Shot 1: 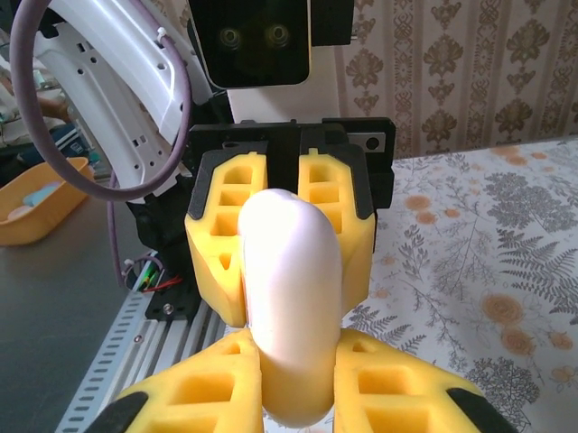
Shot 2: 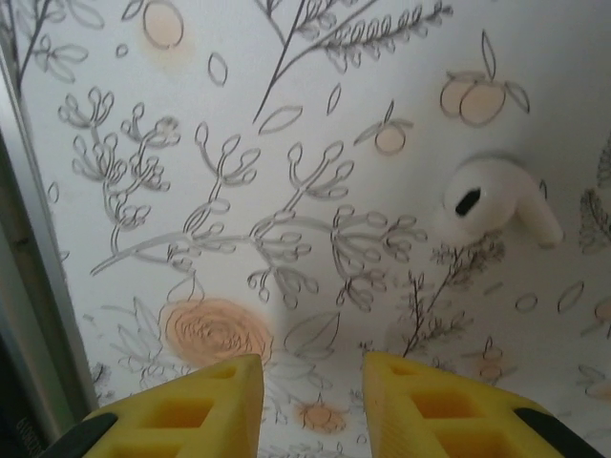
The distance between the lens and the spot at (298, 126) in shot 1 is 0.158 metres.
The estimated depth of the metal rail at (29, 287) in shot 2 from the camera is 0.137 metres.
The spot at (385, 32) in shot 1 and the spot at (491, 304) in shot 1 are 0.484 metres apart.
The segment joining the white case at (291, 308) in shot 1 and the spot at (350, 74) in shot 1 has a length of 0.666 metres.
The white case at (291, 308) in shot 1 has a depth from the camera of 0.075 metres.
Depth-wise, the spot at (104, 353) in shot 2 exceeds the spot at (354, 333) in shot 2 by 0.021 metres.
